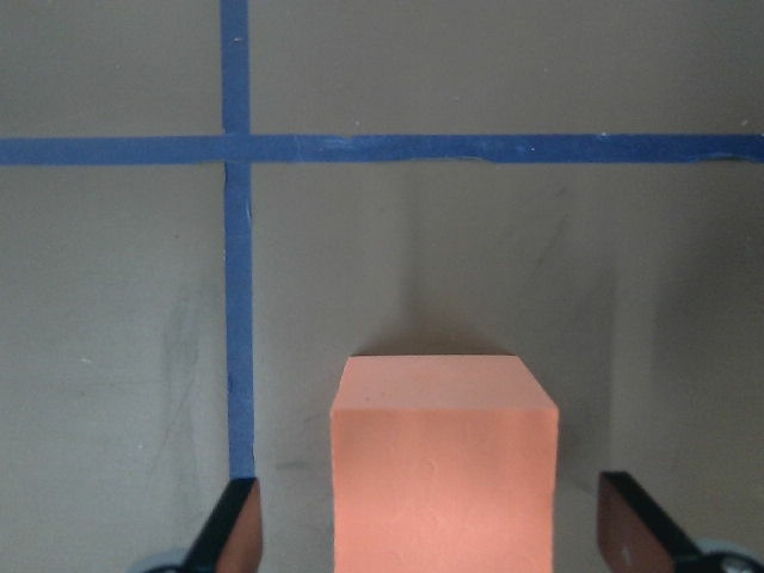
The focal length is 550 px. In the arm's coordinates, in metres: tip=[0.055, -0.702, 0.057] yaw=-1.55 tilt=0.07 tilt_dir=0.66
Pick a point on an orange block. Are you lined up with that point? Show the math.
Orange block: pixel (444, 441)
Going straight down, the gripper lands at: (425, 487)
Gap right in the image ≈ 0.005 m
Gap up in the image ≈ 0.018 m
Image right, in the arm's axes = (cos(yaw), sin(yaw)) = (cos(-1.55), sin(-1.55)) = (0.021, -1.000)
Image up, in the arm's axes = (-sin(yaw), cos(yaw)) = (1.000, 0.021)
Move = gap right × image right + gap up × image up = 0.005 × (0.021, -1.000) + 0.018 × (1.000, 0.021) = (0.018, -0.005) m
New position = tip + move = (0.055, -0.702) + (0.018, -0.005) = (0.073, -0.707) m
Distance to move = √(0.018² + (-0.005)²) = 0.019 m
Lined up (within 0.02 m)? 0.019 < 0.02, so yes
